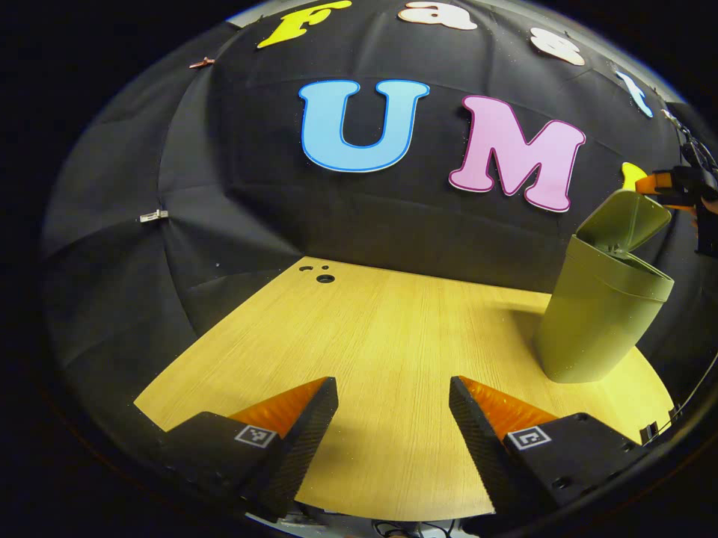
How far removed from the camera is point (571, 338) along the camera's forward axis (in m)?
0.272

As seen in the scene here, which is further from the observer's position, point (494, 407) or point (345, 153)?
point (345, 153)

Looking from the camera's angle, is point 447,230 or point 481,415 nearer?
point 481,415

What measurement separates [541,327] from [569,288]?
14.3cm

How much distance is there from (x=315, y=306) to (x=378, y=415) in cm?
33.5

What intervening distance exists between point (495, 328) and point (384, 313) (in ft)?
0.904

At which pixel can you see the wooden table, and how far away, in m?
[389,336], 0.470 m

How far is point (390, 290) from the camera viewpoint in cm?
66.0

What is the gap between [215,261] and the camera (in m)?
0.728

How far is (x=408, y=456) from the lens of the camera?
0.704ft

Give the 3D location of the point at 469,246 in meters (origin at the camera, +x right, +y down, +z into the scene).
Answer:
(0.311, -0.074, 0.625)

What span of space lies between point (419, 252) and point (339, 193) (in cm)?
29.7

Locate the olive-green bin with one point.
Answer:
(603, 321)

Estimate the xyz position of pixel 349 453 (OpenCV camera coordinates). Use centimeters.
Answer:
(-2.3, 26.8, 22.2)

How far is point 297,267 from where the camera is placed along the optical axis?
0.779m

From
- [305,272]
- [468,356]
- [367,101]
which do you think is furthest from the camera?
[305,272]

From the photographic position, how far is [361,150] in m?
0.536

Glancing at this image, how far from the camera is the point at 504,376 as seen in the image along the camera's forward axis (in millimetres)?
339

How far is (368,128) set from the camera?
50.1cm
